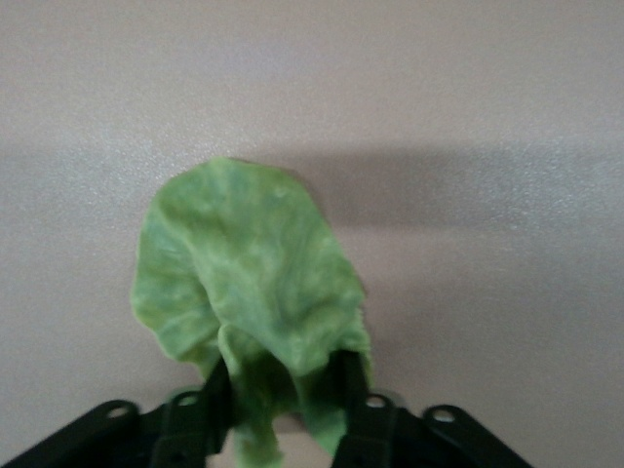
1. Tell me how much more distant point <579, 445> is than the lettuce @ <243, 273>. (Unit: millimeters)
33 millimeters
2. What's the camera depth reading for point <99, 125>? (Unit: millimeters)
138 millimeters
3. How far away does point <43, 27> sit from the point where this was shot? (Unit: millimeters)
133 millimeters
